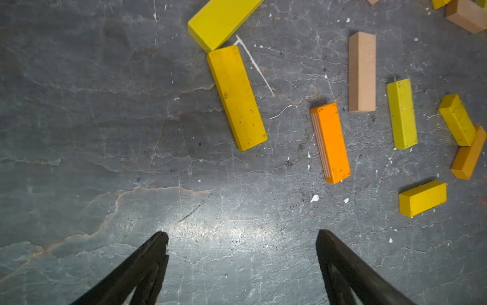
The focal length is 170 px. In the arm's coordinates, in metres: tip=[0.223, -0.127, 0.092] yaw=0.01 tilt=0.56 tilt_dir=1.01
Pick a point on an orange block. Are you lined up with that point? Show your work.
Orange block: pixel (325, 117)
Spot straight below the gripper: (216, 198)
Gap right in the image ≈ 0.121 m
Gap up in the image ≈ 0.080 m
Image right, in the arm's axes = (cos(yaw), sin(yaw)) = (cos(0.01), sin(0.01)) = (1.000, 0.010)
Image up, in the arm's axes = (-sin(yaw), cos(yaw)) = (-0.010, 1.000)
Move = gap right · image right + gap up · image up = 0.121 · (1.000, 0.010) + 0.080 · (-0.010, 1.000) = (0.120, 0.081) m
New position = tip + move = (0.223, -0.127) + (0.120, 0.081) = (0.343, -0.046) m
Length of the move = √(0.120² + 0.081²) = 0.145 m
Lined up (within 0.02 m)? 0.145 ≥ 0.02, so no
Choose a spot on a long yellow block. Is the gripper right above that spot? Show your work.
Long yellow block: pixel (427, 196)
Spot straight below the gripper: (216, 198)
Gap right in the image ≈ 0.314 m
Gap up in the image ≈ -0.022 m
Image right, in the arm's axes = (cos(yaw), sin(yaw)) = (cos(0.01), sin(0.01)) = (1.000, 0.010)
Image up, in the arm's axes = (-sin(yaw), cos(yaw)) = (-0.010, 1.000)
Move = gap right · image right + gap up · image up = 0.314 · (1.000, 0.010) + (-0.022) · (-0.010, 1.000) = (0.314, -0.019) m
New position = tip + move = (0.223, -0.127) + (0.314, -0.019) = (0.537, -0.146) m
Length of the move = √(0.314² + (-0.019)²) = 0.315 m
Lined up (within 0.02 m)? 0.315 ≥ 0.02, so no
